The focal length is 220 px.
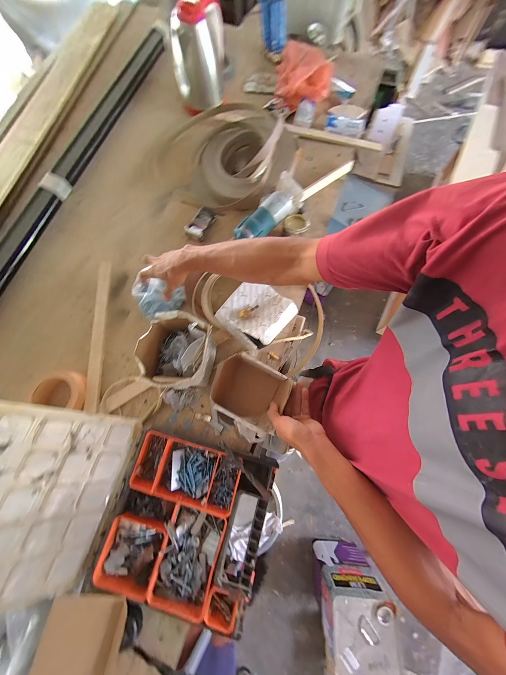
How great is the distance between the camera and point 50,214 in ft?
2.164

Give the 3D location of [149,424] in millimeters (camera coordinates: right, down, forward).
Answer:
(-242, 204, 509)

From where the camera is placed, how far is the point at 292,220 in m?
0.611

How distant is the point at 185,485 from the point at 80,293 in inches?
22.67

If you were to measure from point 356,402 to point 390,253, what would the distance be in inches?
10.17

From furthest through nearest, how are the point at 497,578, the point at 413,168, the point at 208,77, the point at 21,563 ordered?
the point at 413,168 > the point at 208,77 > the point at 21,563 > the point at 497,578

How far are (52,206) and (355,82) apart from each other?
1119 millimetres

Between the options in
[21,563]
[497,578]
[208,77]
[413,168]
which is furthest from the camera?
[413,168]

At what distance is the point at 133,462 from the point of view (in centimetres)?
46.1

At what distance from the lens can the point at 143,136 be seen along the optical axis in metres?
0.738

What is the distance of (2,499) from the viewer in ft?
1.091

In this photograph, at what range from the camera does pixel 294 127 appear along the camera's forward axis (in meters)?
0.743

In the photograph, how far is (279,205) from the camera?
0.587 meters

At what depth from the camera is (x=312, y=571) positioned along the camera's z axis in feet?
3.405

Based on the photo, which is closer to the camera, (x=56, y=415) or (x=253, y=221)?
(x=56, y=415)

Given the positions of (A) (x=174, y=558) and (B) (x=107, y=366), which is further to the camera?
(B) (x=107, y=366)

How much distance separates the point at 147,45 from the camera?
0.819m

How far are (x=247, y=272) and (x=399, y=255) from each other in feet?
0.773

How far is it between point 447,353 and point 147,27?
1.481 metres

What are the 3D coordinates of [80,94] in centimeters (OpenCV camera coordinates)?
(-63.8, -89.8, 80.5)

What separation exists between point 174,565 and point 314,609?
1153 mm

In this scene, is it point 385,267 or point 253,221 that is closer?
point 385,267

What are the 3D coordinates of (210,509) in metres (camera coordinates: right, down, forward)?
(-0.086, 0.346, 0.437)
